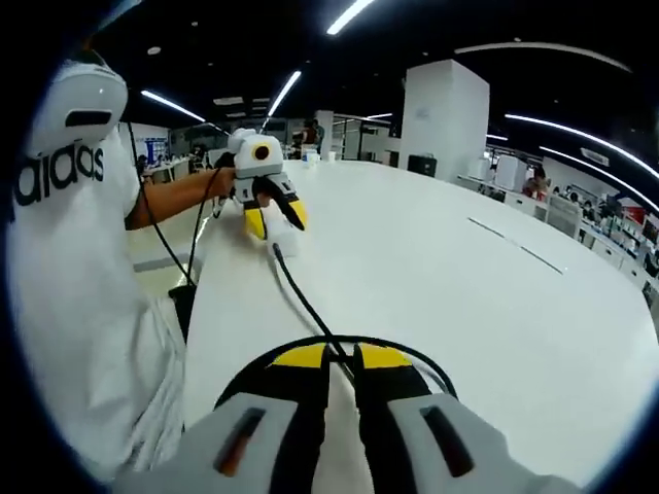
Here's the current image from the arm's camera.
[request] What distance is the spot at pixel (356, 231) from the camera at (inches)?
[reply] 14.2 inches.
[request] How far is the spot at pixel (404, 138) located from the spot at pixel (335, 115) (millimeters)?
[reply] 3796 millimeters.
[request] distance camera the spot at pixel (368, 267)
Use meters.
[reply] 0.260 meters.
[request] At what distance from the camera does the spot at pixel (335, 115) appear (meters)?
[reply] 5.893 meters.
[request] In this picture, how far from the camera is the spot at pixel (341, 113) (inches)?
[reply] 225.0 inches.
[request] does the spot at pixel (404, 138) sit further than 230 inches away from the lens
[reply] No.
